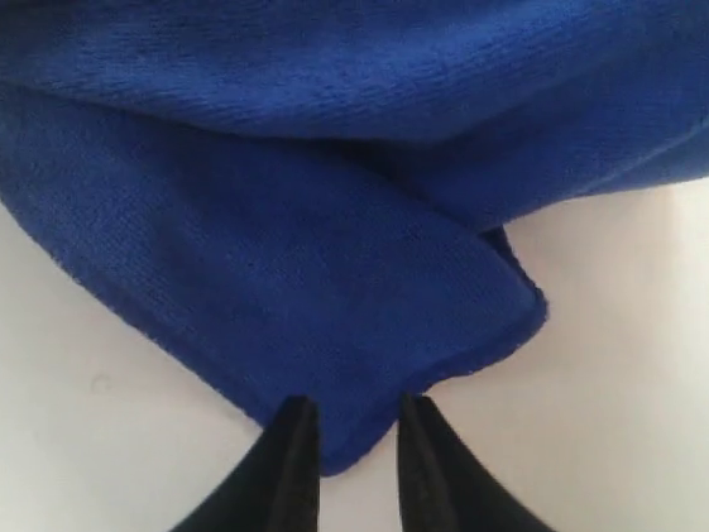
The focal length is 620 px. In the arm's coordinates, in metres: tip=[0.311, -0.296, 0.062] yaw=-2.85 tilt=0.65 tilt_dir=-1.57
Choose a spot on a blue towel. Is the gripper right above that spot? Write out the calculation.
Blue towel: pixel (282, 182)
Going straight down, the gripper lands at: (325, 440)
Gap right in the image ≈ -0.016 m
Gap up in the image ≈ 0.056 m
Image right, in the arm's axes = (cos(yaw), sin(yaw)) = (cos(-2.85), sin(-2.85)) = (-0.958, -0.287)
Image up, in the arm's axes = (-sin(yaw), cos(yaw)) = (0.287, -0.958)
Move = gap right × image right + gap up × image up = -0.016 × (-0.958, -0.287) + 0.056 × (0.287, -0.958) = (0.031, -0.049) m
Target = tip + move = (0.311, -0.296) + (0.031, -0.049) = (0.342, -0.345) m
Length of the move = √(0.031² + (-0.049)²) = 0.058 m
Lined up (within 0.02 m)? 0.058 ≥ 0.02, so no
